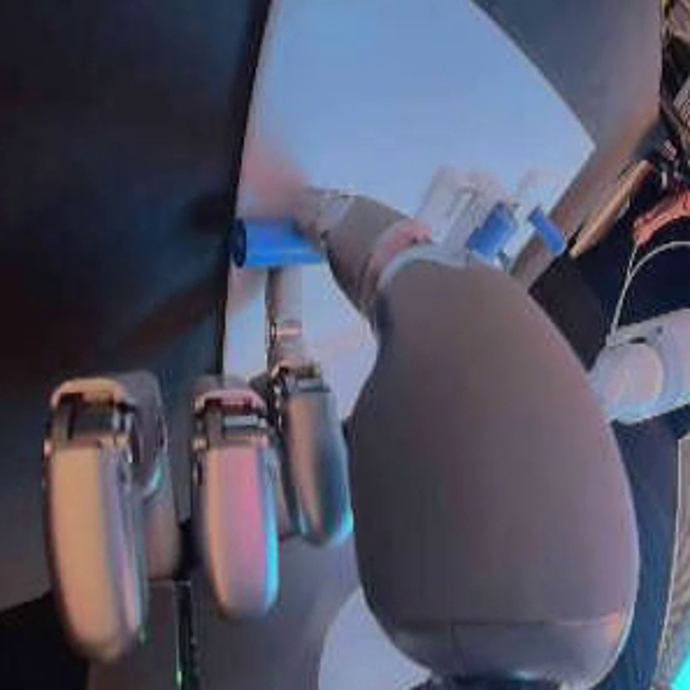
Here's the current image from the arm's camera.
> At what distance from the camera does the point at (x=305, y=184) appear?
111 millimetres
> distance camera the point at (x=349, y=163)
116 millimetres
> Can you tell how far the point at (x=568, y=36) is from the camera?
120 millimetres
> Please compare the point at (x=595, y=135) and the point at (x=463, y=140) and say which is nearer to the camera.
the point at (x=463, y=140)
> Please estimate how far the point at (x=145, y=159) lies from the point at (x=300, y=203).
58 millimetres
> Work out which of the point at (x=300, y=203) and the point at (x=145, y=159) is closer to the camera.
the point at (x=145, y=159)
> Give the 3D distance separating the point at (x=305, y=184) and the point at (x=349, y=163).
20 millimetres
